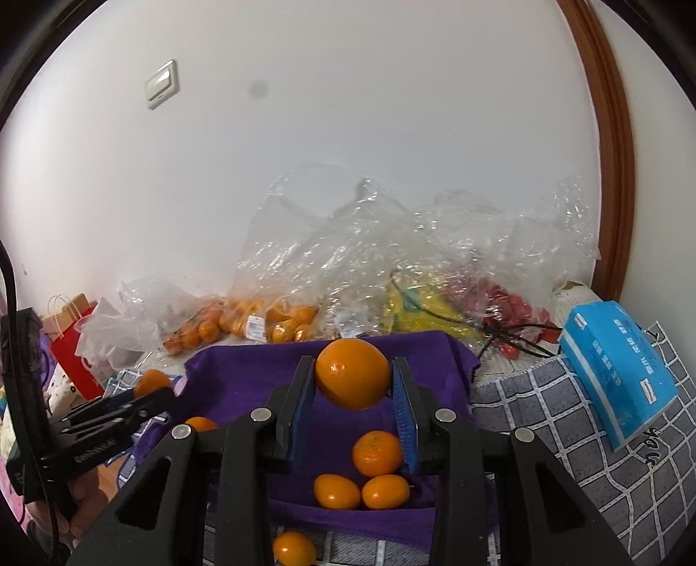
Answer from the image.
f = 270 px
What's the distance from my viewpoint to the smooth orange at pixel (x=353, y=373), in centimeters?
Looks like 10.3cm.
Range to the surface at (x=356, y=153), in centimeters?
Its depth is about 35.3cm.
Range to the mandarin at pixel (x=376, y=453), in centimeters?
About 18.8cm from the camera.
